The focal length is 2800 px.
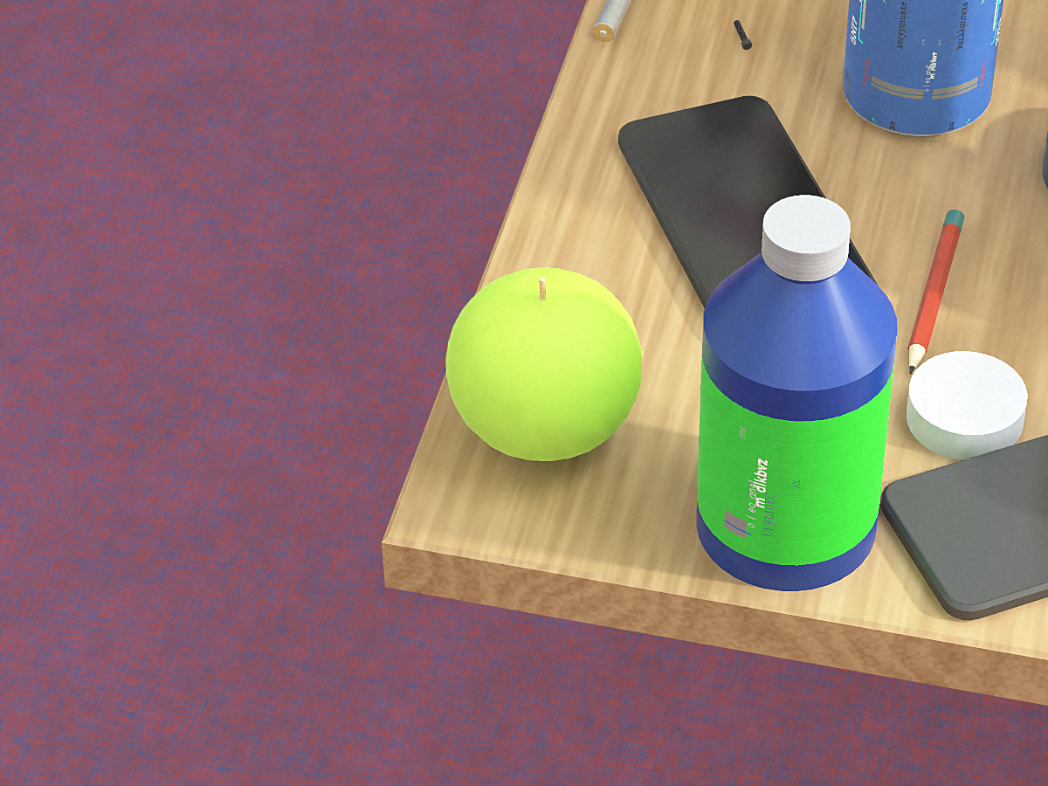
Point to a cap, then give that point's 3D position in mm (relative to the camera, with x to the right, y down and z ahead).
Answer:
(966, 404), at (173, 5, 1098)

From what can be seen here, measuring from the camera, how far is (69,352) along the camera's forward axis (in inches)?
83.33

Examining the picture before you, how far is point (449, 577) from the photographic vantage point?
1081 millimetres

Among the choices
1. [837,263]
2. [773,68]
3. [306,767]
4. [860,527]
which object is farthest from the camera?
[306,767]

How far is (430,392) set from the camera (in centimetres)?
207.9

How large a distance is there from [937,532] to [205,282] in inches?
46.70

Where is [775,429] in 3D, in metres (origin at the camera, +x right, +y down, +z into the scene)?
(0.089, 0.013, 0.991)

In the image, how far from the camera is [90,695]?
6.185ft

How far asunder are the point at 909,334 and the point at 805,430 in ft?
0.564

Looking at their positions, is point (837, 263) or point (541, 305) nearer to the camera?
point (837, 263)

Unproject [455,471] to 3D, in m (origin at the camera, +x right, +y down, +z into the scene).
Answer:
(-0.027, 0.031, 1.099)

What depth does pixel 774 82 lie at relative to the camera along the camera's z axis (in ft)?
4.140

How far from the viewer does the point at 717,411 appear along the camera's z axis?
100.7 cm

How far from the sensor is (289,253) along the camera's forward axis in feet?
7.181

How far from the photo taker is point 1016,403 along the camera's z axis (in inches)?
43.22

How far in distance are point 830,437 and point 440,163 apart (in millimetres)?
1294

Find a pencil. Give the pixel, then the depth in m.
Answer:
(934, 287), 1.155 m

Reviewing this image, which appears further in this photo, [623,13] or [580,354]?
[623,13]

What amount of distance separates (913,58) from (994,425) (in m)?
0.190
